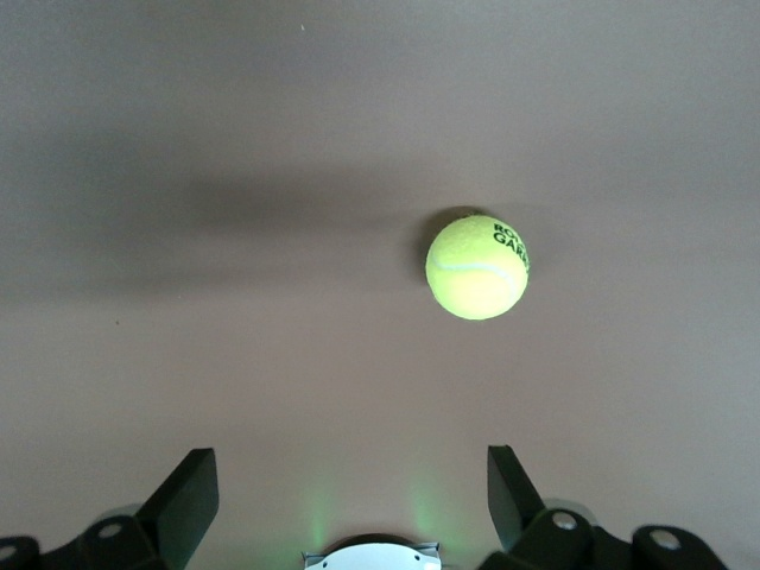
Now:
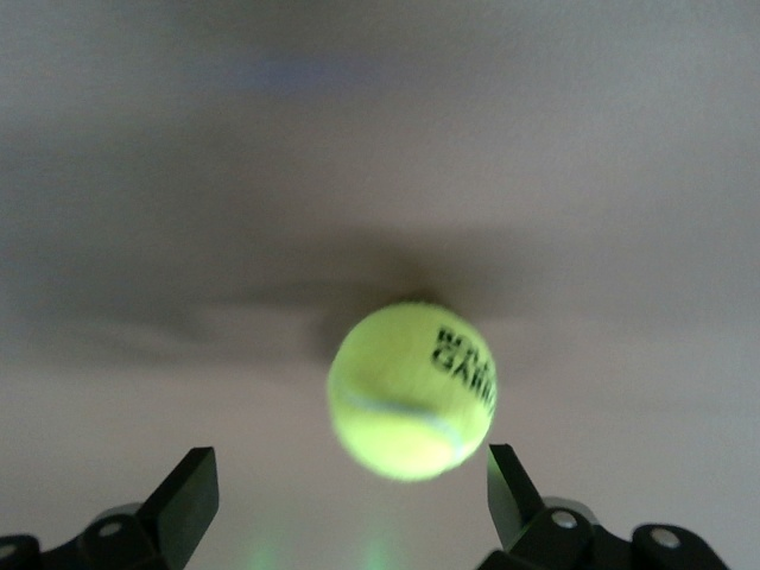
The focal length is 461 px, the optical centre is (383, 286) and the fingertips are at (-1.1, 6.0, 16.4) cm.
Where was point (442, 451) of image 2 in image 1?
[503, 292]
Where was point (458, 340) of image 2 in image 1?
[506, 229]
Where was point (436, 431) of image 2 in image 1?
[500, 277]
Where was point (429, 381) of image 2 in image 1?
[493, 249]
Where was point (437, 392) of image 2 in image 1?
[498, 255]
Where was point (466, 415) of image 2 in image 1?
[515, 269]
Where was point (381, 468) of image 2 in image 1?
[465, 310]
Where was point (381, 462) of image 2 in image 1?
[466, 304]
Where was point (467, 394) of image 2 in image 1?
[515, 256]
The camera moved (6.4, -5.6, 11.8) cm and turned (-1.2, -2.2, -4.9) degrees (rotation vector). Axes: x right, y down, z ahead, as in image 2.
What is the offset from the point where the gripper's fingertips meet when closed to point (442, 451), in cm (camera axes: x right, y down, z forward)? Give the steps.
In image 1: (503, 292)
Lens distortion: small
Without the rotation = (503, 292) rotated by (1.2, 2.2, 4.9) degrees = (521, 293)
Disparity in y = 293 − 451 = -158 px
Pixels from centre = 293 − 286 = 7 px
Depth = (focal length × move down − pixels from centre × move ahead) ÷ disparity = (461 × (-5.6) − 7 × 11.8) ÷ (-158) = (-2581.6 − 82.6) ÷ (-158) = -2664.2 ÷ (-158) = 16.9 cm
Right of the camera = (x − centre x) × depth ÷ focal length = (442 − 383) × 16.9 ÷ 461 = 2.2 cm
Down from the camera = (y − centre y) × depth ÷ focal length = (451 − 286) × 16.9 ÷ 461 = 6.0 cm
Offset = (right, down, depth) − fingertips = (2.2, 6.0, 16.9) − (-1.1, 6.0, 16.4) = (3.3, 0.0, 0.5) cm
If I closed now, would that point be between the fingertips? maybe
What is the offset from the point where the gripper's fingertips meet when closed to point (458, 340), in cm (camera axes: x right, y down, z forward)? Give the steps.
In image 1: (506, 229)
Lens distortion: small
Without the rotation = (506, 229) rotated by (1.2, 2.2, 4.9) degrees = (530, 230)
Disparity in y = 230 − 340 = -110 px
Pixels from centre = 230 − 286 = -56 px
Depth = (focal length × move down − pixels from centre × move ahead) ÷ disparity = (461 × (-5.6) − (-56) × 11.8) ÷ (-110) = (-2581.6 − (-660.8)) ÷ (-110) = -1920.8 ÷ (-110) = 17.5 cm
Right of the camera = (x − centre x) × depth ÷ focal length = (458 − 383) × 17.5 ÷ 461 = 2.8 cm
Down from the camera = (y − centre y) × depth ÷ focal length = (340 − 286) × 17.5 ÷ 461 = 2.0 cm
Offset = (right, down, depth) − fingertips = (2.8, 2.0, 17.5) − (-1.1, 6.0, 16.4) = (3.9, -4.0, 1.1) cm
If I closed now, would that point be between the fingertips? no
